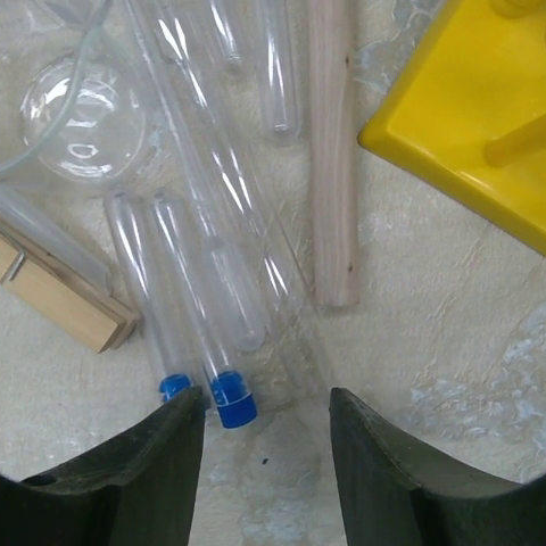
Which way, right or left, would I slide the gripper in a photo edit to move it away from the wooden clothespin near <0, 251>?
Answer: Right.
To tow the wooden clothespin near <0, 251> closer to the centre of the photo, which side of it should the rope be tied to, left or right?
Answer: Right.
